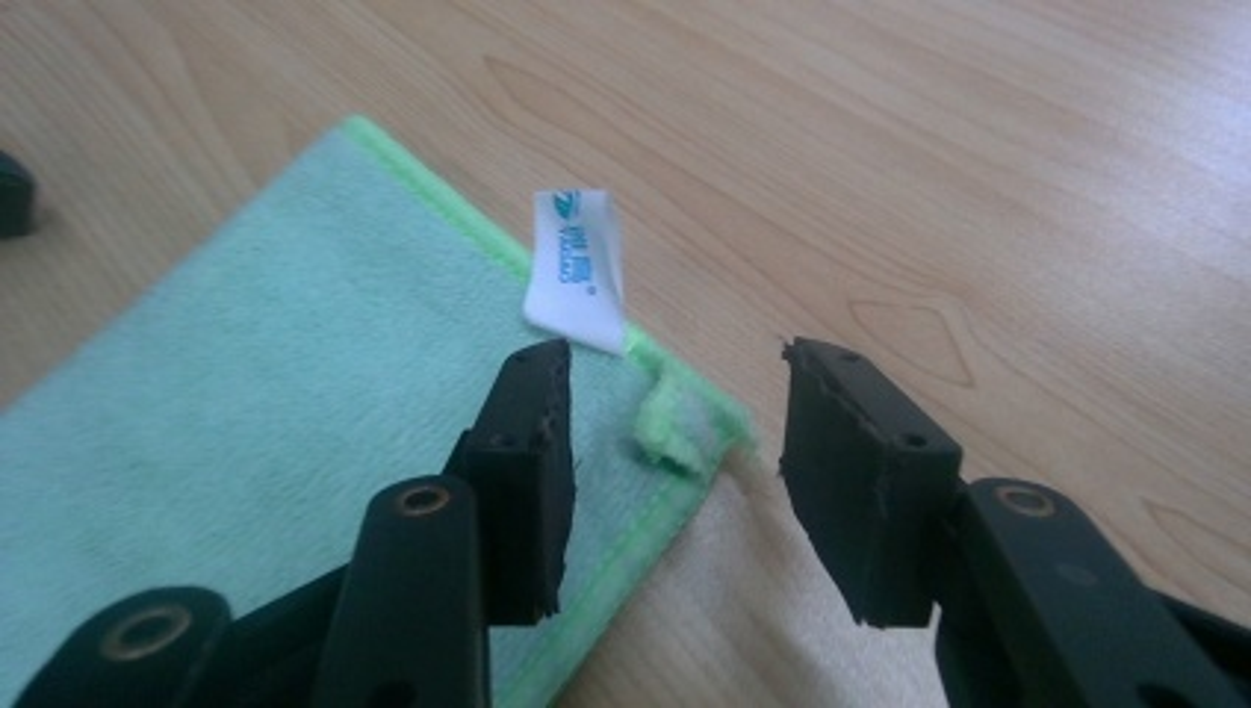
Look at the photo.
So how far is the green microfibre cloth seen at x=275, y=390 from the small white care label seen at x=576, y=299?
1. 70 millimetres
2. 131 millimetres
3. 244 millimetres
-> 1
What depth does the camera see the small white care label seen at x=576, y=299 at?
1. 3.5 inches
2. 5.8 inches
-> 2
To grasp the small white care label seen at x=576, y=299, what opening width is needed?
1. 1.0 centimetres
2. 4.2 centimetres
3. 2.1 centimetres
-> 3
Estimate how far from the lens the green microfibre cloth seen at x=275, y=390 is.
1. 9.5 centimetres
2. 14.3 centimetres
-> 2
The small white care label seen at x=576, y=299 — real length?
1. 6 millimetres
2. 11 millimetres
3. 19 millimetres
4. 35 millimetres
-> 4
